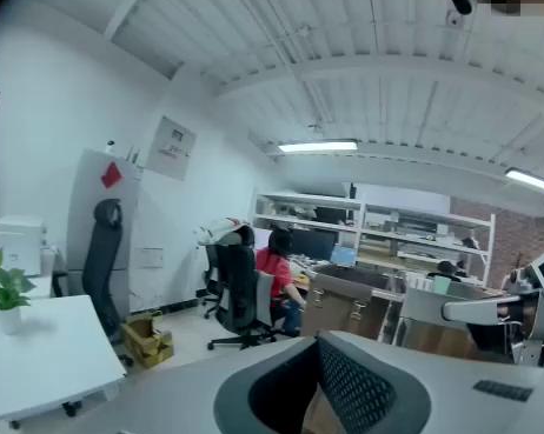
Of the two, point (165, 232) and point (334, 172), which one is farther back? Looks like point (334, 172).
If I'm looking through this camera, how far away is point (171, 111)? Approximately 1.83m.
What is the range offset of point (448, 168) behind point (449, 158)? 0.29m farther.
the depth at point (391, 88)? Its depth is about 1.41m.
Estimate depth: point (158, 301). 1.83m, roughly.
